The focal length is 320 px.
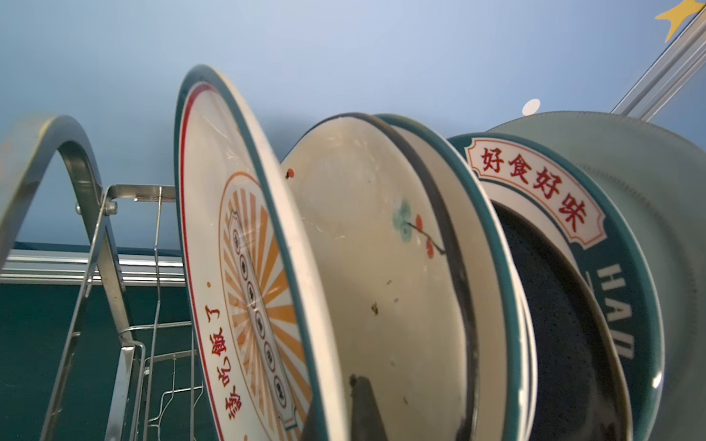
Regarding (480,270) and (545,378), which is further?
(545,378)

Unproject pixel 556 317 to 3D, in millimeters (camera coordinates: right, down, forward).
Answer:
(75, 34, 126)

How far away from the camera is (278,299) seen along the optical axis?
0.459 feet

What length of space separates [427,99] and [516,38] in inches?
4.63

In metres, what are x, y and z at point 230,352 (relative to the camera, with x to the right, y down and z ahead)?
(-0.074, 0.074, 0.189)

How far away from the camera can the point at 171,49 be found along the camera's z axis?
0.306m

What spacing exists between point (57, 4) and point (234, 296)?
0.299 metres

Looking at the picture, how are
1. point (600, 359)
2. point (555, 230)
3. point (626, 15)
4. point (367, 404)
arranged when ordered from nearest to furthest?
1. point (367, 404)
2. point (600, 359)
3. point (555, 230)
4. point (626, 15)

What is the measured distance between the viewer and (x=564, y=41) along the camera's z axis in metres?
0.417

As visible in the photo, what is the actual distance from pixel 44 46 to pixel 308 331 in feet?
1.275

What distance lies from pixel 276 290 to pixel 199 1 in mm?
286

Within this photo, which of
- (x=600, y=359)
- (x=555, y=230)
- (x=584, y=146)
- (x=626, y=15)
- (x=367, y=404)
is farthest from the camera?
(x=626, y=15)

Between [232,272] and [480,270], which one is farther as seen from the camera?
[232,272]

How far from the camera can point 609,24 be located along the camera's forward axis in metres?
0.417

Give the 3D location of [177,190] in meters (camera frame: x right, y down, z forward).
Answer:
(-0.111, -0.018, 0.194)

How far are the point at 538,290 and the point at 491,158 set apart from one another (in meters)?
0.088

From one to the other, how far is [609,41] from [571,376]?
481 millimetres

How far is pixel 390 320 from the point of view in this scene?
114 mm

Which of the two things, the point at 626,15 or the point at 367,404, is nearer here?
the point at 367,404

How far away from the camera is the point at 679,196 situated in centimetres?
17.4

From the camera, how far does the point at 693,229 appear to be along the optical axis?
0.168 m

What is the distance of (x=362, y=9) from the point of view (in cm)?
33.1

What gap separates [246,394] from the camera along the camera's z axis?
0.177m
